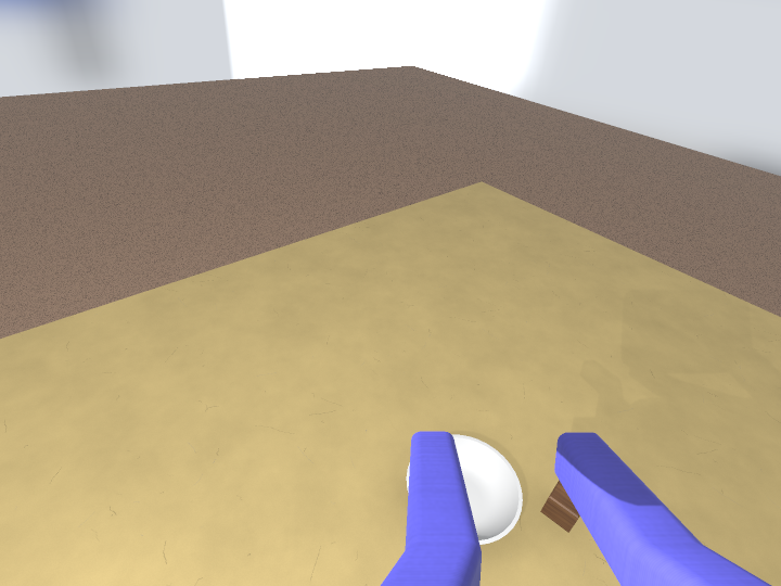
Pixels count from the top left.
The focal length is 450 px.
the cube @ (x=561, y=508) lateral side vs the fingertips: Right
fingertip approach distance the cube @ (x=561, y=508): 23 cm
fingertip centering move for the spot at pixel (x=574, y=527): Right: 13 cm, down: 22 cm
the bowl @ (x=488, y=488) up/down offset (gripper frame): Down: 20 cm
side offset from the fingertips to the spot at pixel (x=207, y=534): Left: 16 cm
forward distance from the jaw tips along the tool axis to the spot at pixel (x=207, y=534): 21 cm
